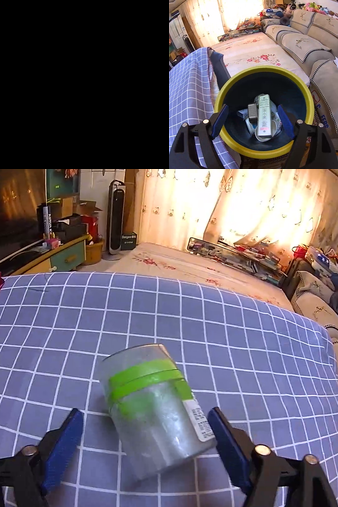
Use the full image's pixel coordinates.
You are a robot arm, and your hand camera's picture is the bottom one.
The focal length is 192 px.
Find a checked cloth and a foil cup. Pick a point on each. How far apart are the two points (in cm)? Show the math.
Checked cloth: pixel (20, 357), depth ≈ 15.0 cm
Foil cup: pixel (157, 410), depth ≈ 8.7 cm
Difference in the image plane ≈ 12.2 cm
Depth difference = 15.0 - 8.7 = 6.3 cm
Total distance = sqrt(difference in the image plane^2 + depth difference^2) = sqrt(12.2^2 + 6.3^2) = 13.7 cm
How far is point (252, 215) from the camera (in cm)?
150.1
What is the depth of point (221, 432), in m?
0.089
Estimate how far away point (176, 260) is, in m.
1.675
